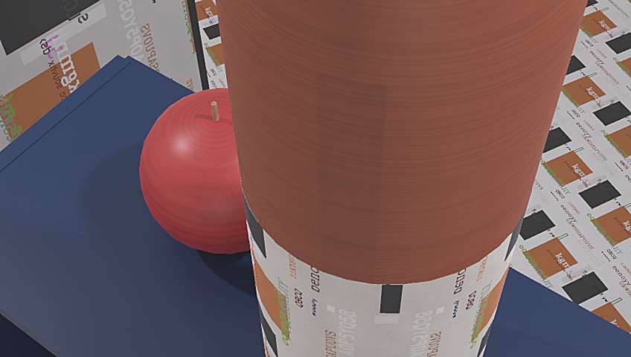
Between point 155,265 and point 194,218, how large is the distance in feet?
0.182

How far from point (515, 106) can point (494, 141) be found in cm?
1.0

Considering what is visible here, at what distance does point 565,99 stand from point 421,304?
2.017m

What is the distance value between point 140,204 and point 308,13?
29.0 cm

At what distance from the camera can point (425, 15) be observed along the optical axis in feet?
0.550

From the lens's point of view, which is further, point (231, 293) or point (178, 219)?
point (231, 293)

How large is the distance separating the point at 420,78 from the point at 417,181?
0.033m

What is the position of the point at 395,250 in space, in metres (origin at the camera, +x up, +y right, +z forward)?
(-0.018, 0.020, 0.222)

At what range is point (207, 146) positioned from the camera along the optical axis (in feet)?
1.231

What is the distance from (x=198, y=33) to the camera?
82.2 centimetres

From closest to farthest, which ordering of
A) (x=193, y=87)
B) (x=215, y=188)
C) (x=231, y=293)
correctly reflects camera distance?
(x=215, y=188), (x=231, y=293), (x=193, y=87)

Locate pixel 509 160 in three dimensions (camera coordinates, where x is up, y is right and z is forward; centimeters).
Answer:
(0.4, 4.6, 20.6)

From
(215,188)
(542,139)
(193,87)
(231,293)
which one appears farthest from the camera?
(193,87)

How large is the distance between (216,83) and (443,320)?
78.71 inches

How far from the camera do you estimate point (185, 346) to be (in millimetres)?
396

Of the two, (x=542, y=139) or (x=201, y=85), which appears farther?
(x=201, y=85)

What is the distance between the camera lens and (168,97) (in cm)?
49.1

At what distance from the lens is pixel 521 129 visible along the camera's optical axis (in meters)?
0.199

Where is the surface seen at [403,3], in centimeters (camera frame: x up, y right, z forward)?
(3.4, 1.7, 16.7)

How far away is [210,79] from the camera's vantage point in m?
2.225

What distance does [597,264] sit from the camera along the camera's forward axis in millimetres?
1864

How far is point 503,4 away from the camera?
0.560ft
